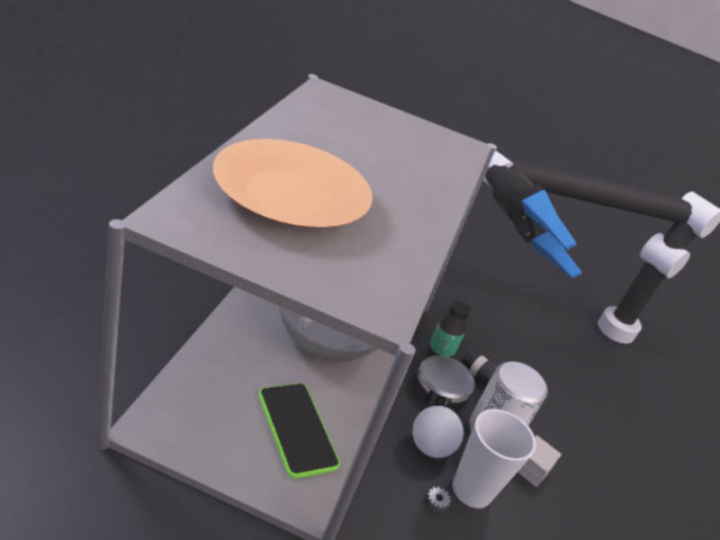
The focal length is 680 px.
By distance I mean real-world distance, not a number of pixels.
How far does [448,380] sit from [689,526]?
38.1 cm

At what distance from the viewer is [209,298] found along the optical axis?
105.0cm

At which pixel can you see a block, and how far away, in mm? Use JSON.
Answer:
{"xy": [539, 462], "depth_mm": 911}

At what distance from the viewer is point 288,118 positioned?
2.901ft

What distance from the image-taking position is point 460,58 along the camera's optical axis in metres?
2.337

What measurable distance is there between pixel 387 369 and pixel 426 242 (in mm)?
330

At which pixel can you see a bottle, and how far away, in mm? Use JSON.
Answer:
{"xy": [449, 330], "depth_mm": 1035}

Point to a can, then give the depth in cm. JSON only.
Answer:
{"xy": [444, 382], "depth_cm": 98.6}

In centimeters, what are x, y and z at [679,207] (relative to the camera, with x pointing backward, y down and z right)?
(-111.7, -10.2, 52.1)

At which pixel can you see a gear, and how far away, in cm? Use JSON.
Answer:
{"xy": [434, 500], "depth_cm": 84.8}

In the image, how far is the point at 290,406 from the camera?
35.20 inches

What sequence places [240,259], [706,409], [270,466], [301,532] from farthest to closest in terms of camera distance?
[706,409] > [270,466] > [301,532] > [240,259]

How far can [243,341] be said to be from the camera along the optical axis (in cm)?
97.7

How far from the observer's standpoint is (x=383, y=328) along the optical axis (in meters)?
0.602

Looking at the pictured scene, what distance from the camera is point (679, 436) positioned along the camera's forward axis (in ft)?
3.550

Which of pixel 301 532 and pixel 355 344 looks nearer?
pixel 301 532

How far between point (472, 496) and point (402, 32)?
190.5 cm

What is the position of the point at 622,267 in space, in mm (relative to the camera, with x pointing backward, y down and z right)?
(-1471, -5, 564)

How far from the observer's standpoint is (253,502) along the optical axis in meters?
0.778

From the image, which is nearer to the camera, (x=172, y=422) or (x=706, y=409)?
(x=172, y=422)

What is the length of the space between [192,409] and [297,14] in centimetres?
172.4
